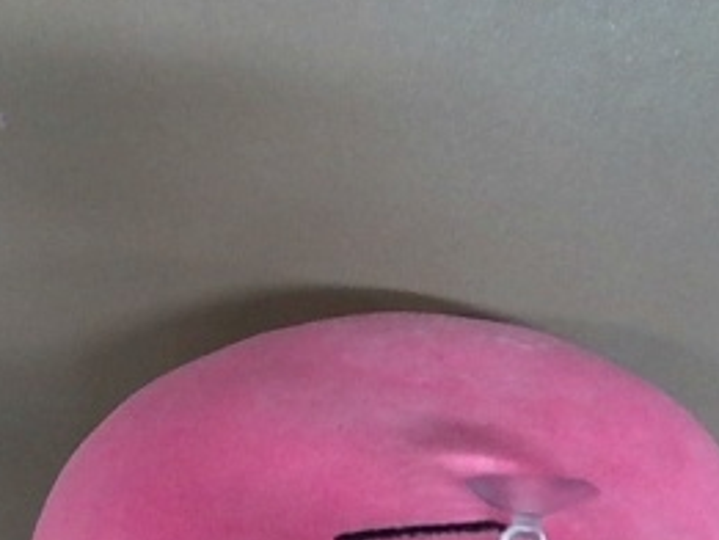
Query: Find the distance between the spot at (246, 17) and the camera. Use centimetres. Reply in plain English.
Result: 30.1 centimeters from the camera.
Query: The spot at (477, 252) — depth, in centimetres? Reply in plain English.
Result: Around 31.5 centimeters.
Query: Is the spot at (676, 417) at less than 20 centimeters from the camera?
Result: no
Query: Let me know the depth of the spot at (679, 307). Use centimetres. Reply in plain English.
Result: That's 31.9 centimeters.
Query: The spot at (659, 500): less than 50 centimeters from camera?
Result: yes
